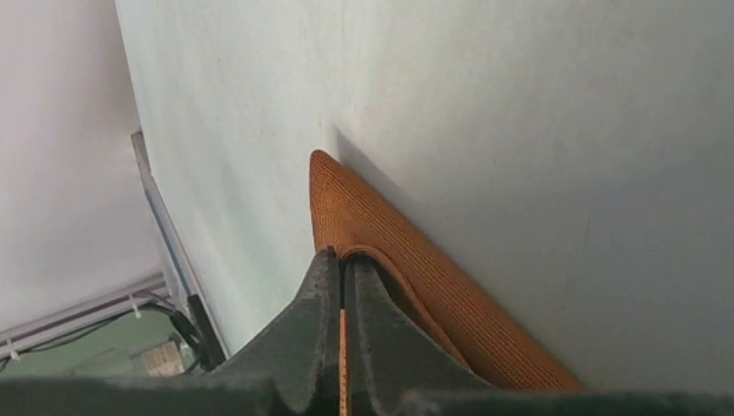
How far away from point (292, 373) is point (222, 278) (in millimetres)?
338

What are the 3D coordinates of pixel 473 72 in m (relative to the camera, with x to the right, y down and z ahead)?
(0.017, -0.022, 0.095)

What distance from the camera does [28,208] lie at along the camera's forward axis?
0.652m

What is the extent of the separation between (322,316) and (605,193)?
48mm

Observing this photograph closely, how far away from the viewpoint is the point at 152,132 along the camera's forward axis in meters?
0.491

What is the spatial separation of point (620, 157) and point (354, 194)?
7.4 centimetres

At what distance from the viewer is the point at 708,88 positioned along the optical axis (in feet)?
0.204

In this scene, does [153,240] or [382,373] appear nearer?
[382,373]

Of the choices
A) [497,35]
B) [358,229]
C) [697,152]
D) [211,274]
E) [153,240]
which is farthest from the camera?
[153,240]

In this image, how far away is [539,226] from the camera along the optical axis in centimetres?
9.3

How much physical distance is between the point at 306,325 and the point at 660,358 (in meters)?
0.051

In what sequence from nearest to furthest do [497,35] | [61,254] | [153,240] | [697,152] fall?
1. [697,152]
2. [497,35]
3. [61,254]
4. [153,240]

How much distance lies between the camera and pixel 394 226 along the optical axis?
0.130 meters

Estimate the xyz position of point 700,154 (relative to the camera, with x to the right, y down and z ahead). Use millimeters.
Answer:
(36, -6, 65)

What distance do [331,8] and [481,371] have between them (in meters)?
0.083

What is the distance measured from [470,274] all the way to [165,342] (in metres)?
0.827

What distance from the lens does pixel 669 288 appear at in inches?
2.94

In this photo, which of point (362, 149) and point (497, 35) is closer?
point (497, 35)

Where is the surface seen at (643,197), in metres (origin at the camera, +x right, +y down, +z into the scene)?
(0.034, -0.001, 0.074)

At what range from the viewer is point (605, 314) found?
0.284ft

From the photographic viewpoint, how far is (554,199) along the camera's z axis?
0.088 metres

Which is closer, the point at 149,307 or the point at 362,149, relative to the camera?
the point at 362,149

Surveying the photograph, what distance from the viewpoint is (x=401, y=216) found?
0.434 feet
